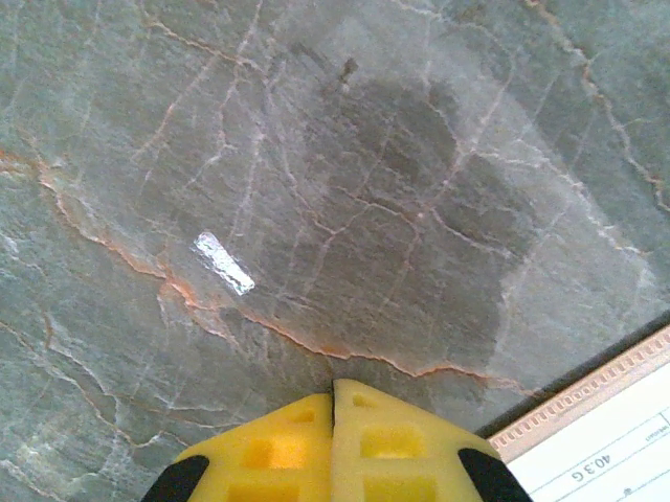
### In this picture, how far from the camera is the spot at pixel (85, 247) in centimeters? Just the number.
8.9

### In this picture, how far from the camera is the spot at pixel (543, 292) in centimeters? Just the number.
8.2

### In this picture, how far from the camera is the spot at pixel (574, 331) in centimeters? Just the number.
8.3

